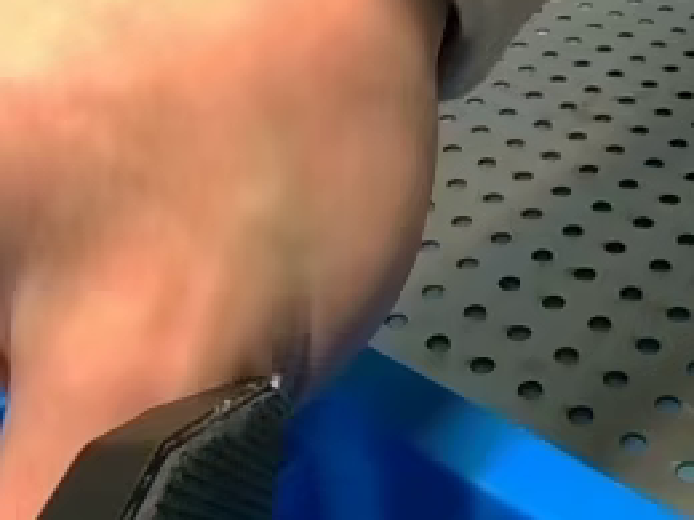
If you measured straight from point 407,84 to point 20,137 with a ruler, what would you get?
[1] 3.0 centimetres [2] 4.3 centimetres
2

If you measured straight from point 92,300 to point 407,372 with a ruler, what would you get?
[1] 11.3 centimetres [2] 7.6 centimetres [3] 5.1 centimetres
2

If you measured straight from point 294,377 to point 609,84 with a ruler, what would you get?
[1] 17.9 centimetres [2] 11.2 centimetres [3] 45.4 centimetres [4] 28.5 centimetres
4

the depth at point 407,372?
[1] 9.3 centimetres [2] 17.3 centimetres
2

